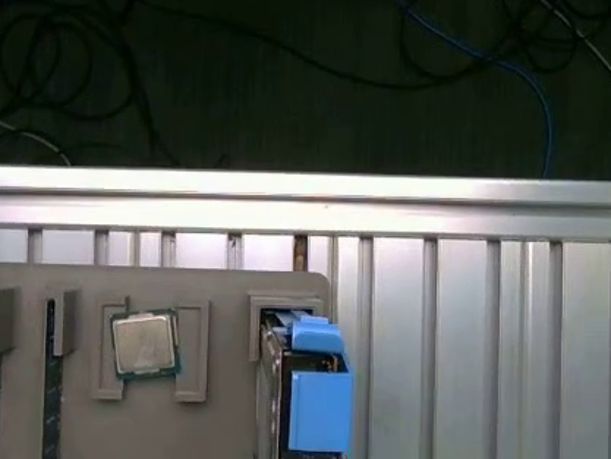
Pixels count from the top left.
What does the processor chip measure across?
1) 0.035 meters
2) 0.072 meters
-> 1) 0.035 meters
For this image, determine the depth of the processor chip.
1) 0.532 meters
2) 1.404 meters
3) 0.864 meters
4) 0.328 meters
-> 4) 0.328 meters
